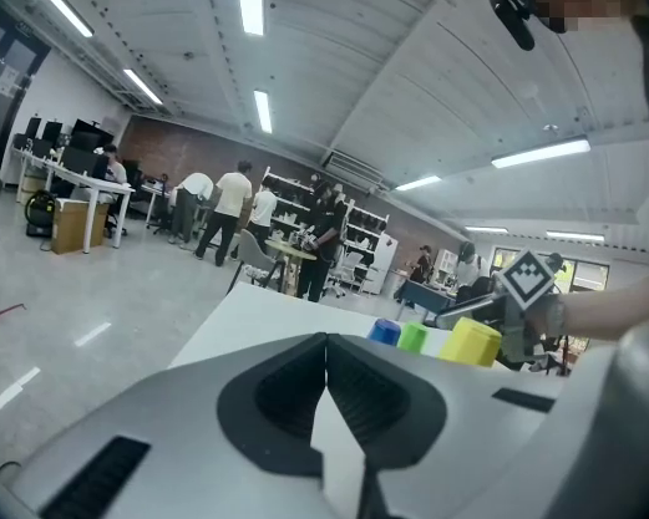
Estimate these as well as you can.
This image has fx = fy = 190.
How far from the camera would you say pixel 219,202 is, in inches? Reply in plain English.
The camera is separated from pixel 219,202 by 101.9 inches.
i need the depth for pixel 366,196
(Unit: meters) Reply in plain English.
The estimated depth of pixel 366,196 from the camera is 4.436 meters.
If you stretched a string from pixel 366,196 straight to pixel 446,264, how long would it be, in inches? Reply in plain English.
The 3D distance between pixel 366,196 and pixel 446,264 comes to 107.7 inches.
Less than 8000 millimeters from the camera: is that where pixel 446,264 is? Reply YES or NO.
YES
